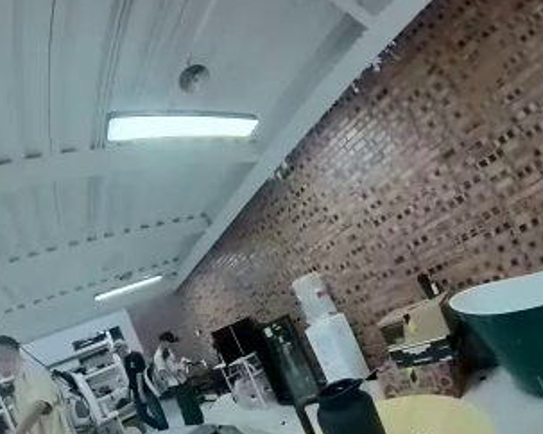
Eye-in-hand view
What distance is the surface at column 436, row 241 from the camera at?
Roughly 1.99 m.
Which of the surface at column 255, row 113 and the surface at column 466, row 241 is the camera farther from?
The surface at column 255, row 113.
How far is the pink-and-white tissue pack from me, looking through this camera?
Not in this picture.
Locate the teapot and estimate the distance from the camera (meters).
column 352, row 422, 0.44 m
